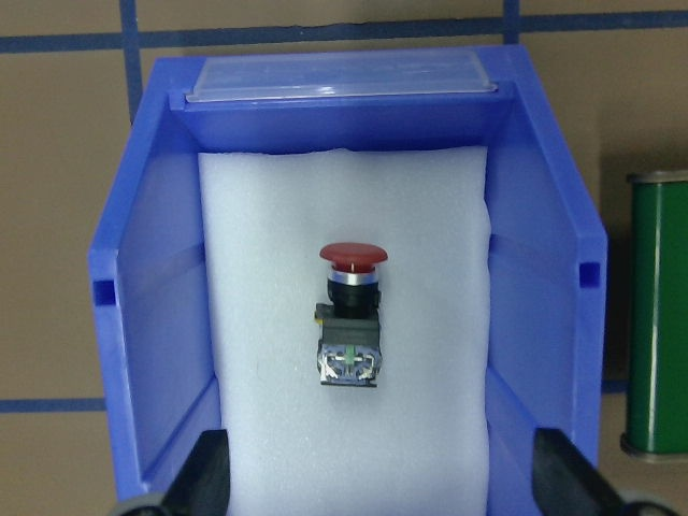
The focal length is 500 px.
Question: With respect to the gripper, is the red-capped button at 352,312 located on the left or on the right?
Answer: Left

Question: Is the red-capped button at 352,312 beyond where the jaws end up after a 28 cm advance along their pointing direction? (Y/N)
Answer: N

